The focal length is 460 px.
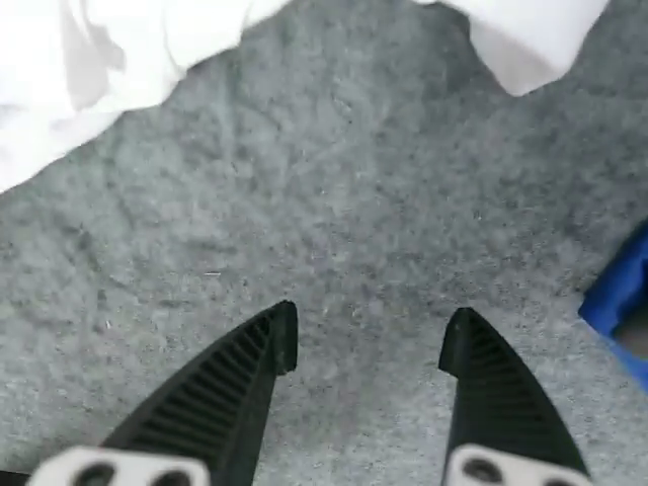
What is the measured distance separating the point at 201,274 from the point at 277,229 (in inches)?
1.66

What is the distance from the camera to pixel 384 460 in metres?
0.252

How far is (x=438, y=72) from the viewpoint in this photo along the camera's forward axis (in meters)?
0.145

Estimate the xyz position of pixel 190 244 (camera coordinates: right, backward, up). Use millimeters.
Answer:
(-53, -189, -2)

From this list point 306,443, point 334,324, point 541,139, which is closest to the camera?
point 541,139

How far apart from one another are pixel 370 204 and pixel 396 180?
0.013m

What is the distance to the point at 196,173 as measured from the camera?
17.1 centimetres

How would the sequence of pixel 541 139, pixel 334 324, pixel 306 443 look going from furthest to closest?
pixel 306 443, pixel 334 324, pixel 541 139

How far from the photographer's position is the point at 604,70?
0.459ft

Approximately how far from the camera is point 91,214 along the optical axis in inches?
7.32

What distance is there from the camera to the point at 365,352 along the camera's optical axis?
8.30 inches

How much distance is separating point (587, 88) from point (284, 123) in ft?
0.317

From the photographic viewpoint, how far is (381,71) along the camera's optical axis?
146mm

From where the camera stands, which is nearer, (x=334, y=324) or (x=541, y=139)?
(x=541, y=139)

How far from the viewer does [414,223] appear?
0.174m

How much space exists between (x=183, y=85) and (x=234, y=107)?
0.059 feet

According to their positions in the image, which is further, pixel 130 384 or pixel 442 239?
pixel 130 384

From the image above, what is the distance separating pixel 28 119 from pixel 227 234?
8.0 cm

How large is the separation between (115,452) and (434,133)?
128 mm

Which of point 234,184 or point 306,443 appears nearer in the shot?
point 234,184

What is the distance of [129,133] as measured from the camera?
165 mm

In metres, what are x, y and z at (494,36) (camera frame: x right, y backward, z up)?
(0.050, -0.132, 0.058)

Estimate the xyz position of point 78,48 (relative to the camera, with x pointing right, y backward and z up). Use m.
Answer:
(-0.076, -0.145, 0.060)
